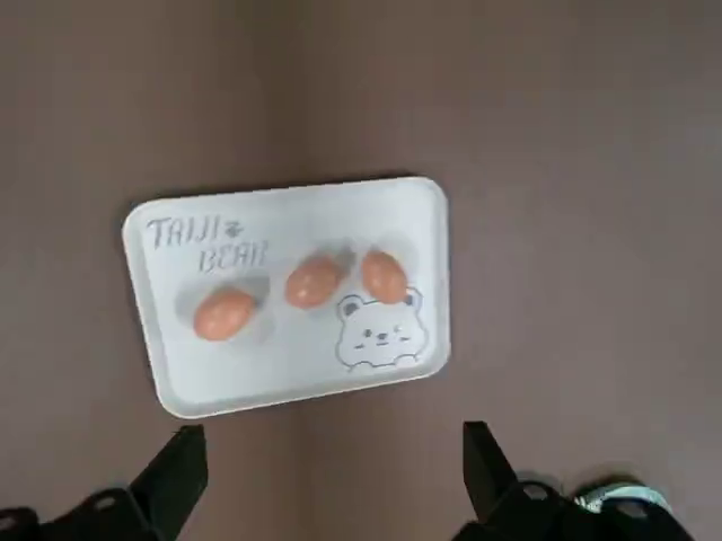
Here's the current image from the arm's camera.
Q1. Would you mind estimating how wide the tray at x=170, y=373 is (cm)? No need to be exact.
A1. 31 cm

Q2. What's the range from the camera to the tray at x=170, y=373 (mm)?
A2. 438 mm

